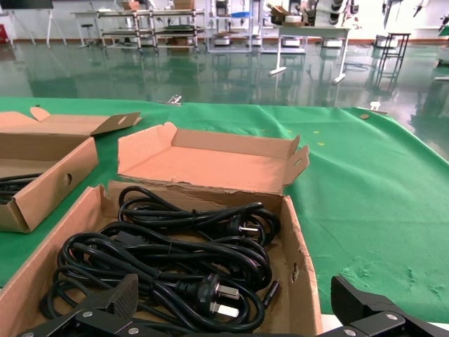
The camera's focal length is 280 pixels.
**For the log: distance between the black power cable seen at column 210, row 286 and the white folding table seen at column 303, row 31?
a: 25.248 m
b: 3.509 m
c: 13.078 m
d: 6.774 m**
b

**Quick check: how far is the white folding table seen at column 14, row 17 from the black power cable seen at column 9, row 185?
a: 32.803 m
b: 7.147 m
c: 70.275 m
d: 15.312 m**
b

